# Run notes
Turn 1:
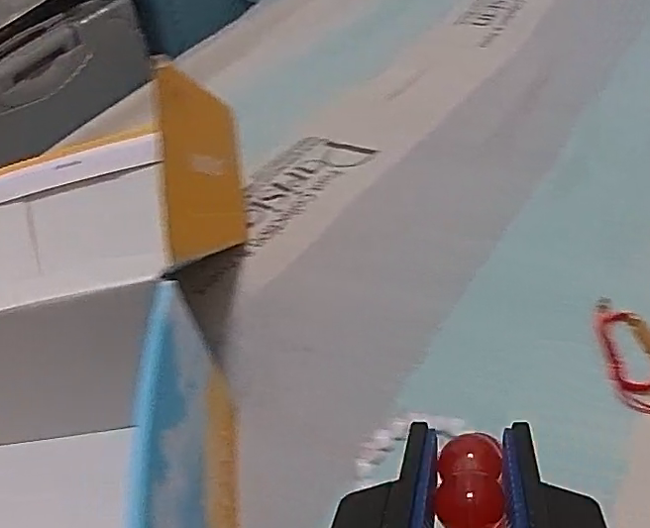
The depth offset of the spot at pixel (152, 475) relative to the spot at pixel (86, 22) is -69.7 cm.
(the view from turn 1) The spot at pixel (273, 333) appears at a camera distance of 44.9 cm.
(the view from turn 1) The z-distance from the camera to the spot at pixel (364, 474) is 33.5 cm.
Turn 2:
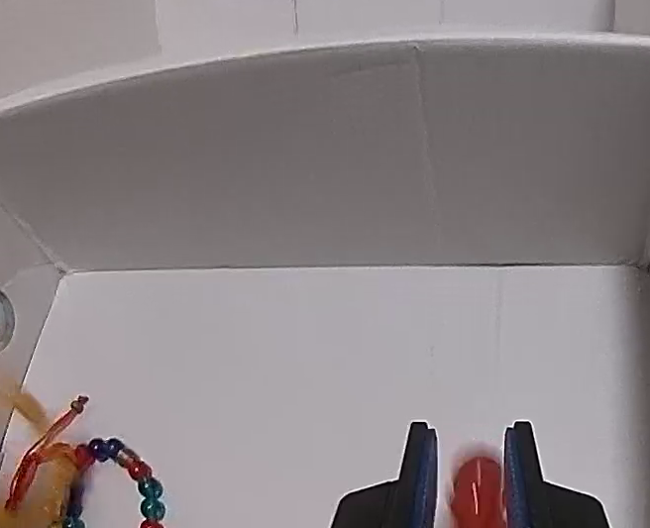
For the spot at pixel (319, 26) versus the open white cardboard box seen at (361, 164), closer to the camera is the open white cardboard box seen at (361, 164).
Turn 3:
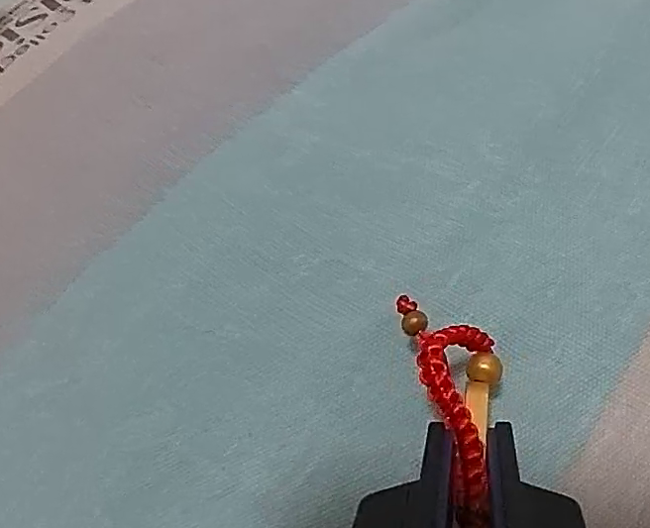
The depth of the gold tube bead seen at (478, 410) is 12.4 cm.
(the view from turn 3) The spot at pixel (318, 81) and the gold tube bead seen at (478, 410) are 14.2 cm apart.
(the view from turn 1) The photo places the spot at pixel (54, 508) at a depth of 36.8 cm.
